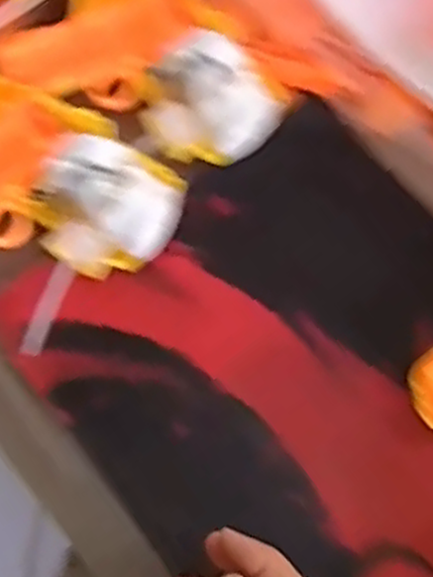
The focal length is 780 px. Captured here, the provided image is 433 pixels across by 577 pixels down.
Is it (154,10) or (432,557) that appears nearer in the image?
(432,557)

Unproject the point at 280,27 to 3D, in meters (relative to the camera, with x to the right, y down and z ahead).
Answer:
(0.037, -0.153, 0.460)

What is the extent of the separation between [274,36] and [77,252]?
0.599ft

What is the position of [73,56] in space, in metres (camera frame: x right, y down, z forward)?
(-0.084, -0.136, 0.454)

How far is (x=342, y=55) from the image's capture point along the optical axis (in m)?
0.460

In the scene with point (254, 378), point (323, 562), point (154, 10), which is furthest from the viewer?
point (154, 10)

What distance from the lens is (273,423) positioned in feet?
1.334

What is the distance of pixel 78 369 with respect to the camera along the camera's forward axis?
397 mm

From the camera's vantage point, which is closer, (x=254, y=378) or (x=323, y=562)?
(x=323, y=562)

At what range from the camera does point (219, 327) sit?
1.359ft

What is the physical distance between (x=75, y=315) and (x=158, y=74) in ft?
0.474

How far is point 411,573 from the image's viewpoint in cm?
37.3

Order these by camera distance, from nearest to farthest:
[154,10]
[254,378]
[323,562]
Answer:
[323,562] < [254,378] < [154,10]

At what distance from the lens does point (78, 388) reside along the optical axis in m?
0.398

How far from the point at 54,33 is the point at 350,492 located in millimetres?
303

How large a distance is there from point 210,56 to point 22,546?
331 millimetres

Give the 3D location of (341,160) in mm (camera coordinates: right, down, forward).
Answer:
(77, -80, 489)

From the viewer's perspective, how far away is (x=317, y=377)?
41.8 centimetres

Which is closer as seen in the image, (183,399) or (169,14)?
(183,399)

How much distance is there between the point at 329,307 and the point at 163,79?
0.180 meters

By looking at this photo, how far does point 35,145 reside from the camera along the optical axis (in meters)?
0.412

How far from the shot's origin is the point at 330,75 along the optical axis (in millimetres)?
465

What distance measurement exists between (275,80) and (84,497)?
0.265 metres
